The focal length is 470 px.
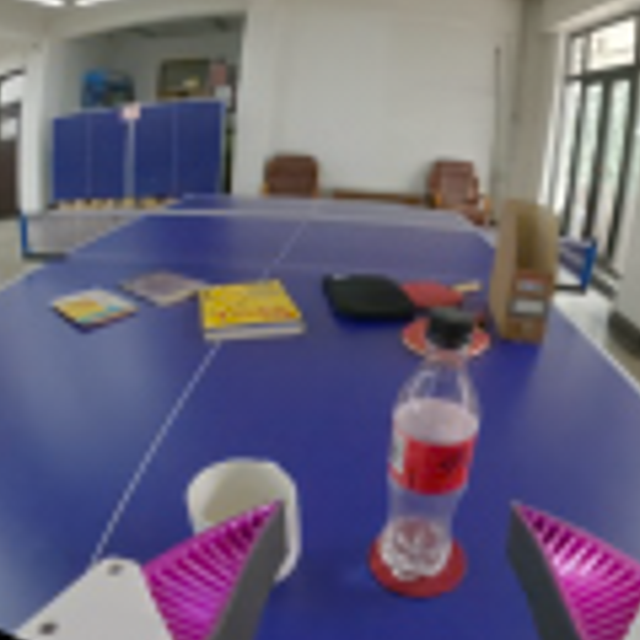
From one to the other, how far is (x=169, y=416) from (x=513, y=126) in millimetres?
6694

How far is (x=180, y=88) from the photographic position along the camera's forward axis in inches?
315.16

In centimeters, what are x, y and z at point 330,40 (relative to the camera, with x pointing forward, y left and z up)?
(566.3, 0.0, 384.0)

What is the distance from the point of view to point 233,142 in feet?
20.716

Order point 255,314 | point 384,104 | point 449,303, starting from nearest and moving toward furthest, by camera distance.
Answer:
point 255,314 < point 449,303 < point 384,104

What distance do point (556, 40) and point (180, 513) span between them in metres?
6.703

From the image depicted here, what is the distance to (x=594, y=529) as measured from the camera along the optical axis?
0.402 m

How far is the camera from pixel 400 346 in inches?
33.10

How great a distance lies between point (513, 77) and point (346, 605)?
6979 millimetres

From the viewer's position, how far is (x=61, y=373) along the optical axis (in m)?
0.705

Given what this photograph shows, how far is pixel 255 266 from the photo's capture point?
131.4cm

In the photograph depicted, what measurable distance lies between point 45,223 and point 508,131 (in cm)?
625.6

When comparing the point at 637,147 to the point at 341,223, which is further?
the point at 637,147

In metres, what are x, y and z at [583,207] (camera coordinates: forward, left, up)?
(4.682, -2.969, 1.337)

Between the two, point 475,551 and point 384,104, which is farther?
point 384,104

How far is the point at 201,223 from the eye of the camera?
1.859m

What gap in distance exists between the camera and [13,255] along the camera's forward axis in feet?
14.923

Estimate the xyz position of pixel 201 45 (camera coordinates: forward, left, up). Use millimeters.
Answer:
(7642, 2459, 5158)

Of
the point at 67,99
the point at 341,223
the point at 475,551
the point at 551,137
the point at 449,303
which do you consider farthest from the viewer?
the point at 67,99

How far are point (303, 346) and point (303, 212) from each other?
1.452m

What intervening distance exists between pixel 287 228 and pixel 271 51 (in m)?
4.926

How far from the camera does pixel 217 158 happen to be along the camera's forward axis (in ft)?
20.194

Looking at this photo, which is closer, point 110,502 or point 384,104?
point 110,502
